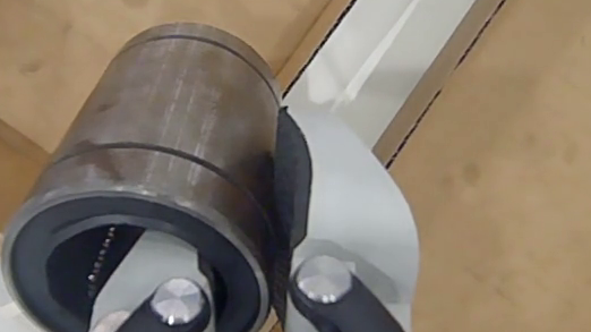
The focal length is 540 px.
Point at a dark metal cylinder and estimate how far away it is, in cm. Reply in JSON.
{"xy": [170, 145], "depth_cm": 10.3}
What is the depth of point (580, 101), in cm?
22.4
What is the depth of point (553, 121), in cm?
22.6
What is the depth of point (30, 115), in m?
0.241
